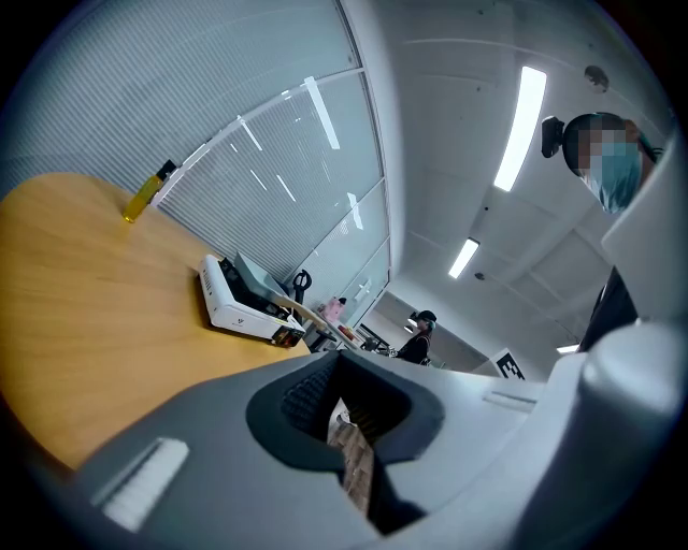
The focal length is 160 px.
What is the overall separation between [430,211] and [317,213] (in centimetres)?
240.9

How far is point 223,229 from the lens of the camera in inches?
30.76

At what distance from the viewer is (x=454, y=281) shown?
10.891 ft

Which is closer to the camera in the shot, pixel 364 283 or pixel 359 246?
pixel 359 246

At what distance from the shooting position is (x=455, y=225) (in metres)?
2.57

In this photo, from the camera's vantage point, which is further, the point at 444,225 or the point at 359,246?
the point at 444,225

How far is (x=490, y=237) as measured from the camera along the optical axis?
2256 millimetres

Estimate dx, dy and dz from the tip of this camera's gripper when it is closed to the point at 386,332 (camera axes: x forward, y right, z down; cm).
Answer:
(422.0, 118.3, 158.5)

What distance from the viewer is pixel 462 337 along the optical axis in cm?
330.7

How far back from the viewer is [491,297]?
2.85 m

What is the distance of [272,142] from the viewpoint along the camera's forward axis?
71.3cm

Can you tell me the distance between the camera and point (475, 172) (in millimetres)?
1732

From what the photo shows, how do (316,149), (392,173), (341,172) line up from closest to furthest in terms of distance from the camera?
(316,149)
(341,172)
(392,173)

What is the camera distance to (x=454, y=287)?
341.9 cm

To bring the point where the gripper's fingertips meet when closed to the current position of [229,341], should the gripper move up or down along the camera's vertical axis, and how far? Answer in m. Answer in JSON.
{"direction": "down", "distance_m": 0.091}

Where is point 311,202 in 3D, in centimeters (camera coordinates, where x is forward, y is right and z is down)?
(117.4, -25.2, -55.4)

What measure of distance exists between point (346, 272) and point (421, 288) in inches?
106.93

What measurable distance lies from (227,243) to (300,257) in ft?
2.10

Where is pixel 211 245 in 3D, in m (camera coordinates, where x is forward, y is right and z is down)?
(0.769, -0.759, -0.165)

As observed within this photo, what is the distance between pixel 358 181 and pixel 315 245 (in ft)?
2.43

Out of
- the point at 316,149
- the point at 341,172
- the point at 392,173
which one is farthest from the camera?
the point at 392,173

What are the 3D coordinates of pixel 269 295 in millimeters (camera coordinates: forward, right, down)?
(407, -199, 58)

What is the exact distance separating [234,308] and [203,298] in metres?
0.15

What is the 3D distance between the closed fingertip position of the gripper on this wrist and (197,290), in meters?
0.45

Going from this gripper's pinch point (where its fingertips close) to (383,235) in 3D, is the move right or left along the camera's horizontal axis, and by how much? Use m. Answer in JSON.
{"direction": "right", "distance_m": 0.581}

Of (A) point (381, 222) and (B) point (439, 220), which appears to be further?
(B) point (439, 220)

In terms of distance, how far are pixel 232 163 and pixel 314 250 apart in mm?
964
